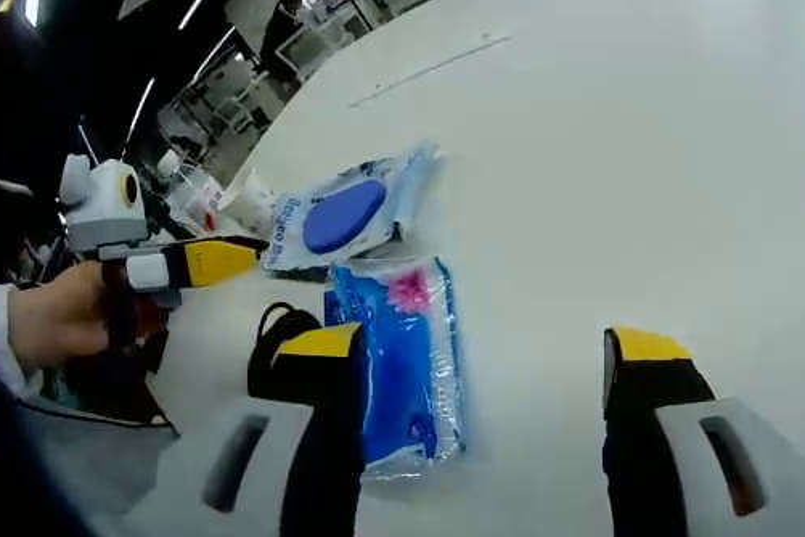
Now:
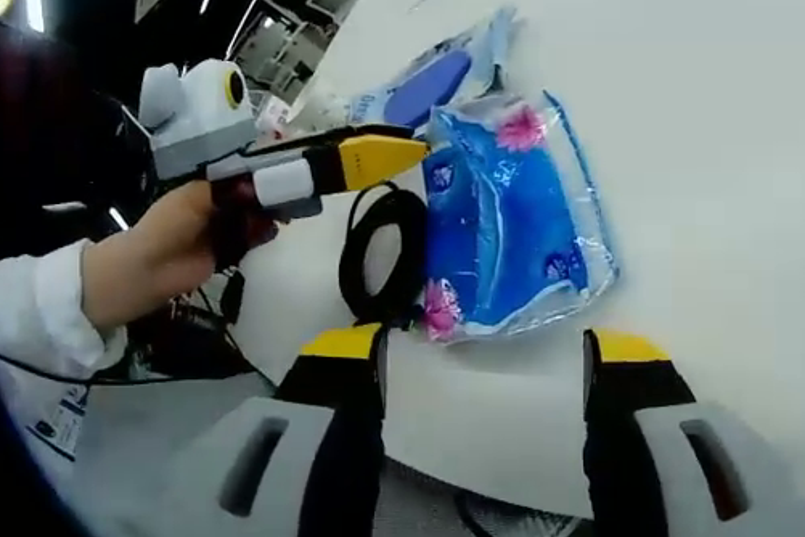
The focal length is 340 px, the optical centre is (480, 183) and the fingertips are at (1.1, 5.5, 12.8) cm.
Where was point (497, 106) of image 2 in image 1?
[390, 266]
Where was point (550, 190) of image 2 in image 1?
[426, 355]
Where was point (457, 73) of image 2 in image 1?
[370, 205]
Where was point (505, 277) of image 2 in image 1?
[373, 428]
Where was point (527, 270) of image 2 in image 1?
[395, 424]
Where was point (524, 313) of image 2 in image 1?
[385, 463]
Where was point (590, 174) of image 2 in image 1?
[460, 345]
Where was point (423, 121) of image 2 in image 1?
[331, 249]
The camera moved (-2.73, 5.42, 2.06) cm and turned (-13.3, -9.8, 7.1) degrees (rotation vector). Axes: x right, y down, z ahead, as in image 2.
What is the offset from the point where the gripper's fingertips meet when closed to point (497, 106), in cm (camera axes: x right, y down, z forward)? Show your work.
In image 1: (390, 266)
Lens distortion: small
With the camera's turn undone = (390, 266) rotated by (13.3, 9.8, -7.1) degrees = (457, 191)
Disparity in y = 191 - 106 = 85 px
Pixels from centre = 191 - 183 = 8 px
Depth = (focal length · move down - pixels from centre · move ahead) / disparity = (340 · 5.42 - 8 · 2.06) / 85 = (1842.8 - 16.48) / 85 = 1826.32 / 85 = 21.5 cm
Right of the camera = (x - centre x) · depth / focal length = (497 - 480) · 21.5 / 340 = 1.1 cm
Down from the camera = (y - centre y) · depth / focal length = (106 - 183) · 21.5 / 340 = -4.9 cm
From the fingertips = (right, down, depth) - fingertips = (1.1, -4.9, 21.5) - (1.1, 5.5, 12.8) = (0.0, -10.4, 8.7) cm
Would the fingertips close on that exact spot? no
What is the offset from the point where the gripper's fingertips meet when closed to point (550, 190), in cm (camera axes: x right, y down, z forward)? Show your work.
In image 1: (426, 355)
Lens distortion: too large to triangulate
Estimated depth ≈ 16.5 cm
Right of the camera = (x - centre x) · depth / focal length = (550 - 480) · 16.5 / 340 = 3.4 cm
Down from the camera = (y - centre y) · depth / focal length = (190 - 183) · 16.5 / 340 = 0.3 cm
From the fingertips = (right, down, depth) - fingertips = (3.4, 0.3, 16.5) - (1.1, 5.5, 12.8) = (2.3, -5.2, 3.7) cm
Would the fingertips close on that exact spot? no
